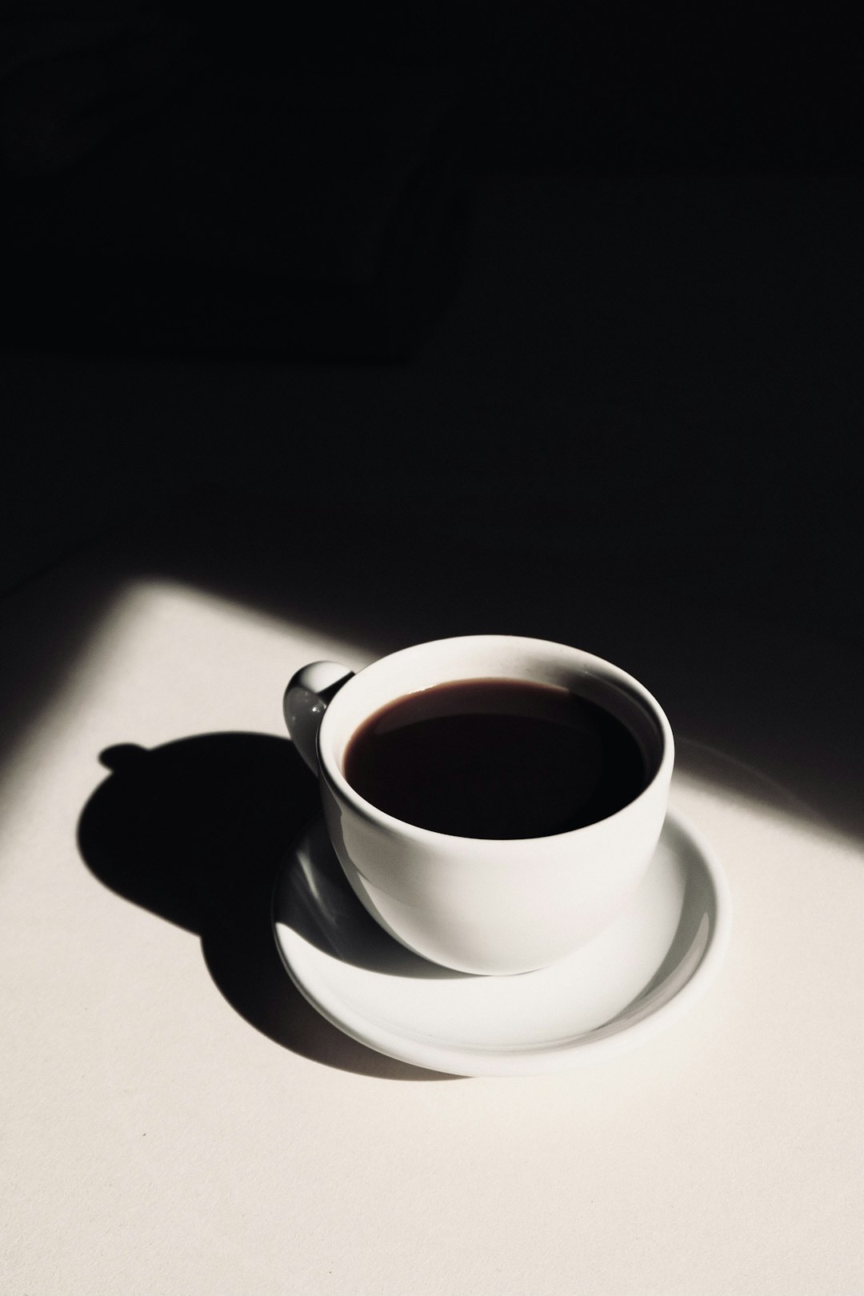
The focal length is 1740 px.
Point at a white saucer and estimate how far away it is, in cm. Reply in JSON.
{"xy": [506, 1007], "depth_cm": 54.1}
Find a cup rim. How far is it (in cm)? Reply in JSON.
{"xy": [483, 842], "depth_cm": 50.0}
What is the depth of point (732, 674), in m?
0.713
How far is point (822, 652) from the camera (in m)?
0.729
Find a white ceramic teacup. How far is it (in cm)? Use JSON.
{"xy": [478, 873], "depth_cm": 50.4}
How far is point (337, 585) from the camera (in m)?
0.803
